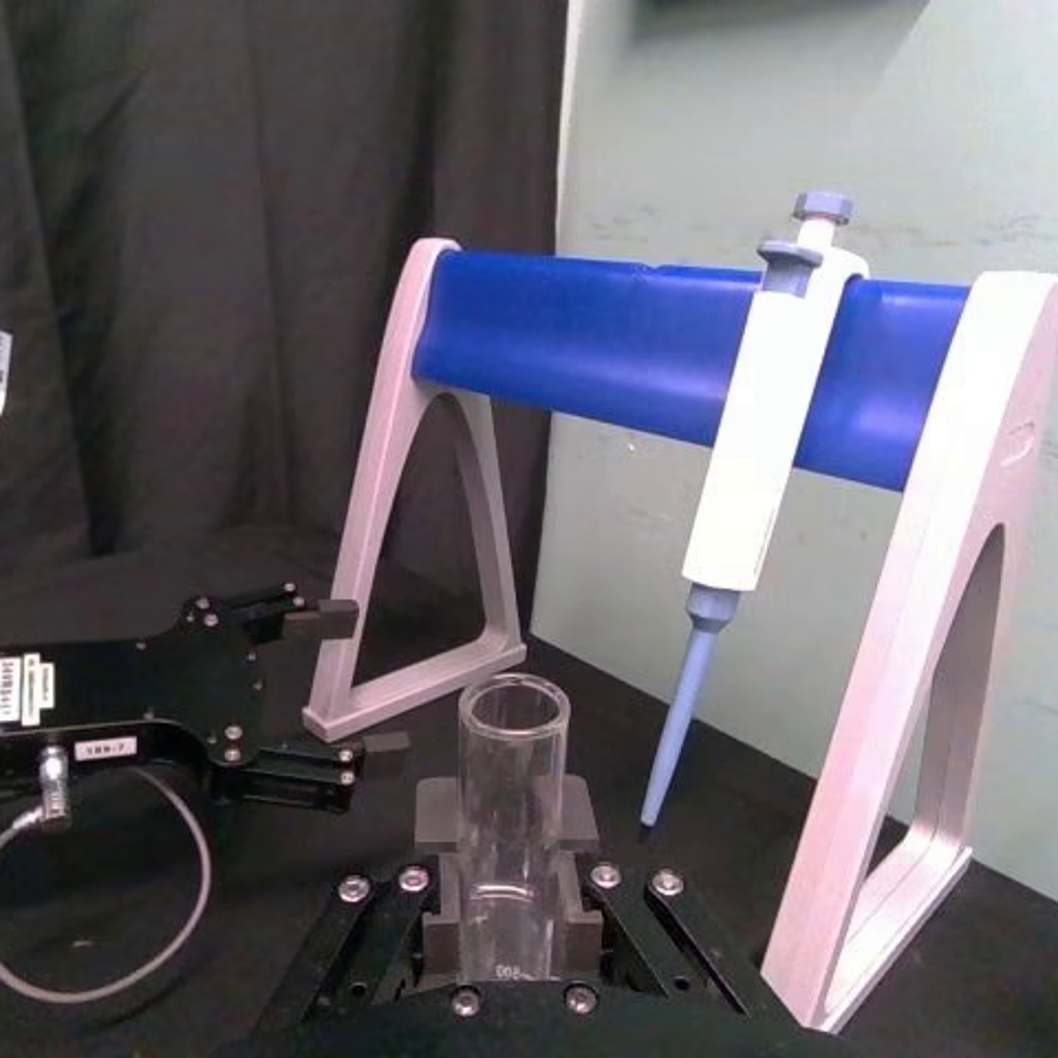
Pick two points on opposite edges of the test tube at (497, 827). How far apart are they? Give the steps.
Real span ≈ 1.6 cm
Endpoints: (461, 827), (558, 827)
Apparent span = 558 - 461 = 97 px
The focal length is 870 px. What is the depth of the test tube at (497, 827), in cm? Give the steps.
Depth = focal length × real span / apparent span = 870 × 1.6 / 97 = 14.4 cm
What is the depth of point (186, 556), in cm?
77.9
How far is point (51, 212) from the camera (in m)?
0.664
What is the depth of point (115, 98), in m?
0.667
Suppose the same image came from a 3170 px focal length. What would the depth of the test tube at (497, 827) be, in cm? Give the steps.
Depth = focal length × real span / apparent span = 3170 × 1.6 / 97 = 52.3 cm
